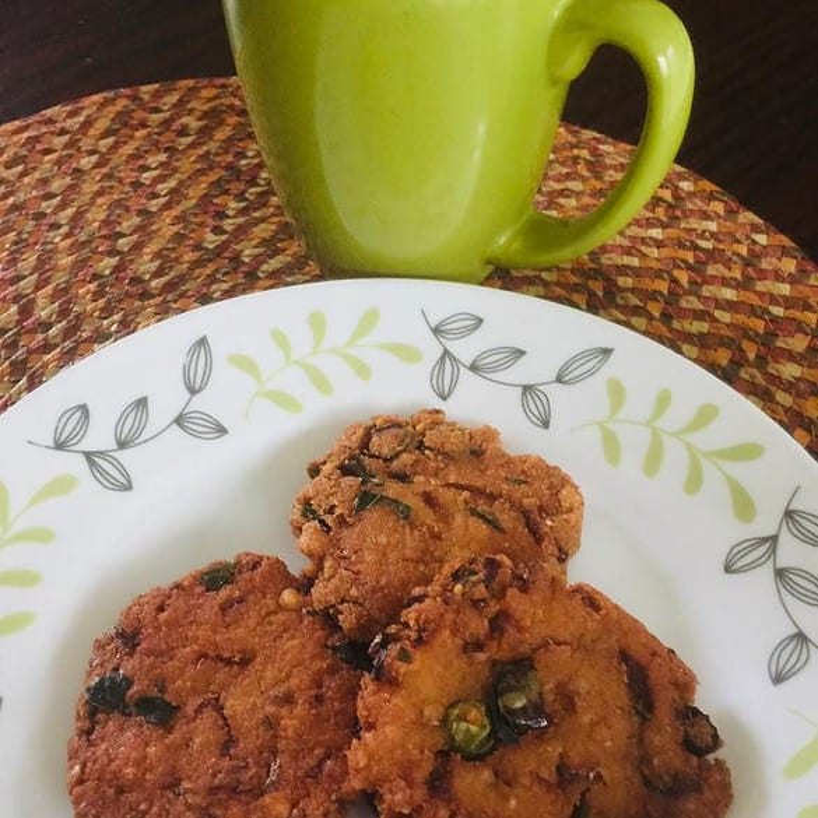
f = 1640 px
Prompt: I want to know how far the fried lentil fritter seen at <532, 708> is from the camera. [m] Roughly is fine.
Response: Close to 0.34 m.

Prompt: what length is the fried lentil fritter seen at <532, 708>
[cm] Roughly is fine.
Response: I'd guess 8 cm.

